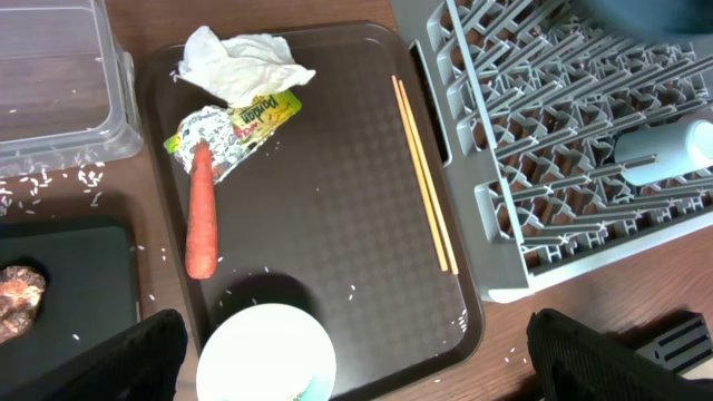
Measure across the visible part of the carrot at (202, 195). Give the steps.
Real span: about 13.3 cm
Opposite edges: (202, 142), (202, 279)
Apparent span = 279 - 142 = 137 px
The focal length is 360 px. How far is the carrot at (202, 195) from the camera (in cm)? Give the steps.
Distance = focal length * real span / apparent span = 360 * 13.3 / 137 = 34.9 cm
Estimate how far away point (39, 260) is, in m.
0.323
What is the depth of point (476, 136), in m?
0.371
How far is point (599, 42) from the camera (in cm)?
49.1
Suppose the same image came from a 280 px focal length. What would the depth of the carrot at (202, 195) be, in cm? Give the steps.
Distance = focal length * real span / apparent span = 280 * 13.3 / 137 = 27.2 cm
